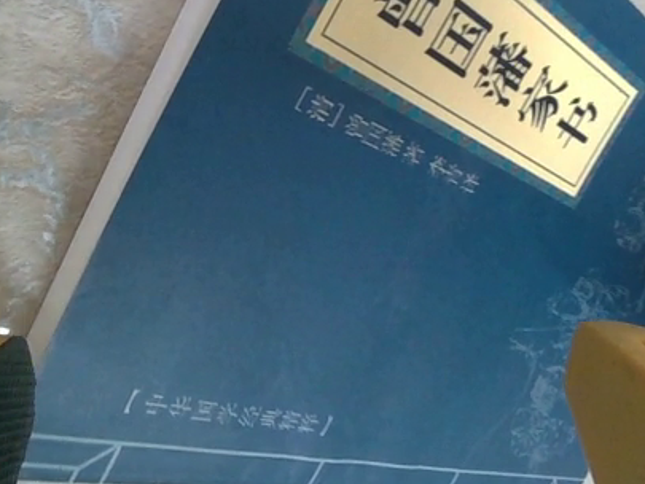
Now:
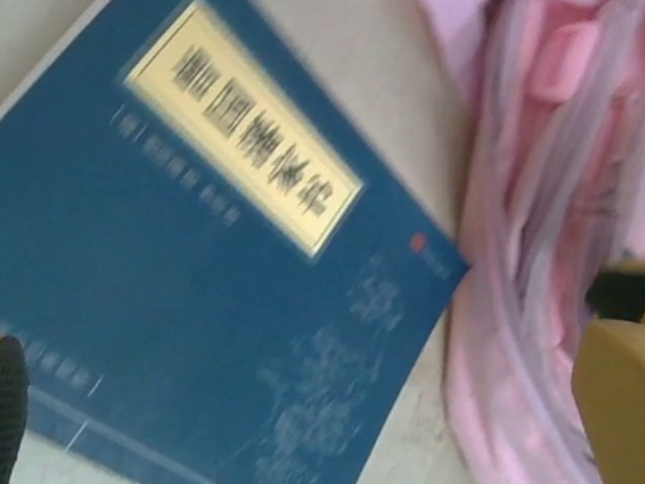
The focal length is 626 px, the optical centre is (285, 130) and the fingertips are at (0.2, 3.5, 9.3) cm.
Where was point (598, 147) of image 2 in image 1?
out of view
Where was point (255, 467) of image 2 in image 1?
[511, 437]
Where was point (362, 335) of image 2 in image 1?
[628, 267]
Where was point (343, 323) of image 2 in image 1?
[608, 262]
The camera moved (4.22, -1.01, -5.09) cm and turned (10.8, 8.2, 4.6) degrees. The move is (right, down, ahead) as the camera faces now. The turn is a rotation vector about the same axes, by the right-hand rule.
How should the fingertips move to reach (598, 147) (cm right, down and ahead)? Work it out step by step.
Same point in image 1: out of view, so can't triangulate
Estimated depth ≈ 25.2 cm
Right of the camera = (x - centre x) * depth / focal length = (598 - 285) * 25.2 / 626 = 12.6 cm
Down from the camera = (y - centre y) * depth / focal length = (147 - 130) * 25.2 / 626 = 0.7 cm
From the fingertips = (right, down, depth) - fingertips = (12.6, 0.7, 25.2) - (0.2, 3.5, 9.3) = (12.4, -2.8, 15.9) cm
Between the fingers? no
